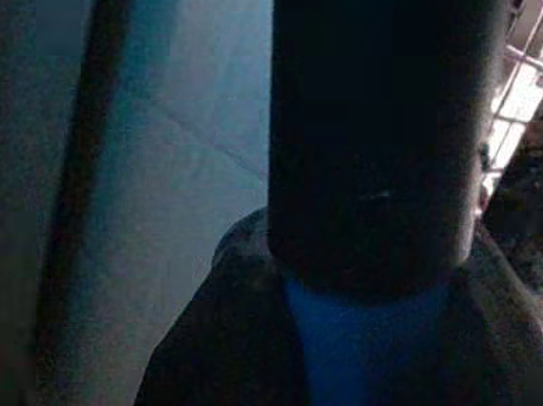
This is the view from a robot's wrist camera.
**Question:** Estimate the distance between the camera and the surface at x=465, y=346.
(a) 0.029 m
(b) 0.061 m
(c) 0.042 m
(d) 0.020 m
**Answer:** b

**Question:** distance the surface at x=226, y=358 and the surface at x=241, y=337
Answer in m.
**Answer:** 0.003 m

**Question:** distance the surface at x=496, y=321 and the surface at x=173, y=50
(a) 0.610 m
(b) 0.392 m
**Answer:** a

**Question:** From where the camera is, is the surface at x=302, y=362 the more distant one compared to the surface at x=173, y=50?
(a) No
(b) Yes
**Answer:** a

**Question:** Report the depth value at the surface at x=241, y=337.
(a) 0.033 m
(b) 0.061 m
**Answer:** b

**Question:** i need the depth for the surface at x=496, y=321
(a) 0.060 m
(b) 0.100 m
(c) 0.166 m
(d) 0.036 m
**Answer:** a

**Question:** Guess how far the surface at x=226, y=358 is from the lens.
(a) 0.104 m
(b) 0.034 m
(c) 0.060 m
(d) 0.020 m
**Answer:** c

